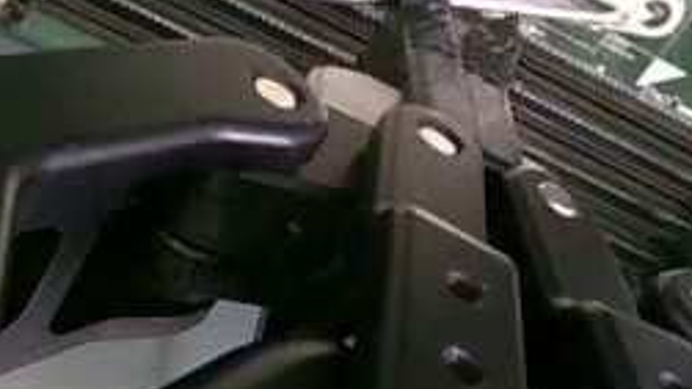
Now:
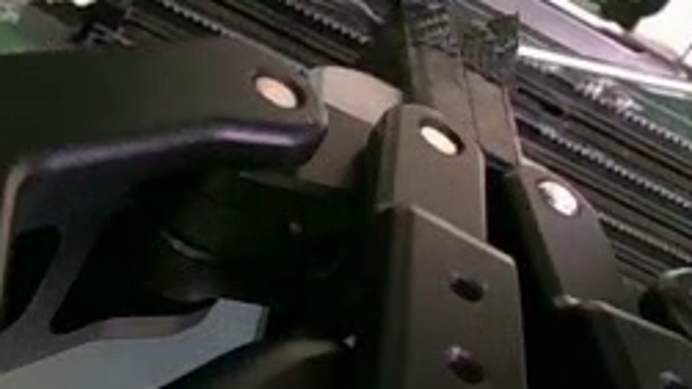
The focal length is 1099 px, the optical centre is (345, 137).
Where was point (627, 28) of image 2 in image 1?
out of view
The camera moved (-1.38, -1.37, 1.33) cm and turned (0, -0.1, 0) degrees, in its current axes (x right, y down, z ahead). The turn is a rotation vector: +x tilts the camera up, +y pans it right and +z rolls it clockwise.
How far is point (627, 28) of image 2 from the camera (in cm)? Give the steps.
Match in image 1: out of view, so can't triangulate
Depth by eye ≈ 17.1 cm
